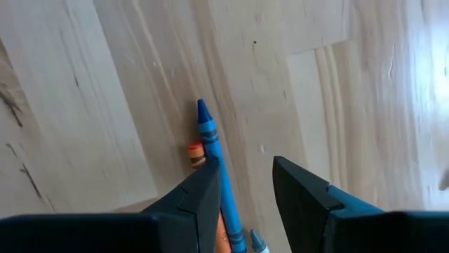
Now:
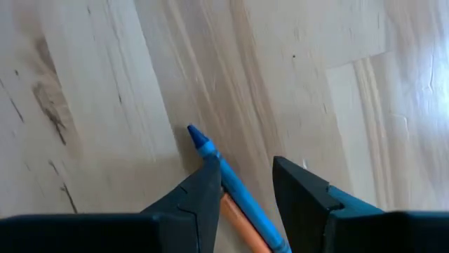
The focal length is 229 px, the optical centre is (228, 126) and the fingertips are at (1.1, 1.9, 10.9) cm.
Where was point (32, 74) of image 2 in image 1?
out of view
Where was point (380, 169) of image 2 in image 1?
[336, 154]
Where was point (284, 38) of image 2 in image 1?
[245, 23]
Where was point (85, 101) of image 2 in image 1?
[40, 84]
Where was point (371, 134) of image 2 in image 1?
[329, 121]
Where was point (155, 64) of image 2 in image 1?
[111, 47]
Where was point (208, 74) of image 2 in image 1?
[166, 59]
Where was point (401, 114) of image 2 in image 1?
[360, 101]
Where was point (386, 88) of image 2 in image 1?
[346, 75]
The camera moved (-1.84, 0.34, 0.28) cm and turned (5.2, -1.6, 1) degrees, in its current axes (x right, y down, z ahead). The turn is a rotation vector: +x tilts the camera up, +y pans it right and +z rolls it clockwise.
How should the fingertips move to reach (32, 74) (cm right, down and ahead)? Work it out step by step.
Match in image 1: out of view, so can't triangulate
Depth by eye: about 10.6 cm
Right of the camera = (x - centre x) * depth / focal length = (32 - 228) * 10.6 / 229 = -9.1 cm
Down from the camera = (y - centre y) * depth / focal length = (74 - 126) * 10.6 / 229 = -2.4 cm
Offset = (right, down, depth) - fingertips = (-9.1, -2.4, 10.6) - (1.1, 1.9, 10.9) = (-10.2, -4.3, -0.3) cm
Between the fingers? no
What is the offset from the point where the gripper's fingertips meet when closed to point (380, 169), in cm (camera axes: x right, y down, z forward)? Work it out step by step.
Match in image 1: (336, 154)
Lens distortion: small
Corrected for the turn = (336, 154) rotated by (-5.2, 1.6, -1) degrees = (346, 174)
Shift in x = 346 - 380 = -34 px
Pixels from centre = 346 - 228 = 118 px
Depth = (focal length * move right - pixels from centre * move ahead) / shift = (229 * (-1.84) - 118 * 0.28) / (-34) = (-421.36 - 33.04) / (-34) = -454.4 / (-34) = 13.4 cm
Right of the camera = (x - centre x) * depth / focal length = (380 - 228) * 13.4 / 229 = 8.9 cm
Down from the camera = (y - centre y) * depth / focal length = (169 - 126) * 13.4 / 229 = 2.5 cm
Offset = (right, down, depth) - fingertips = (8.9, 2.5, 13.4) - (1.1, 1.9, 10.9) = (7.8, 0.6, 2.5) cm
Between the fingers? no
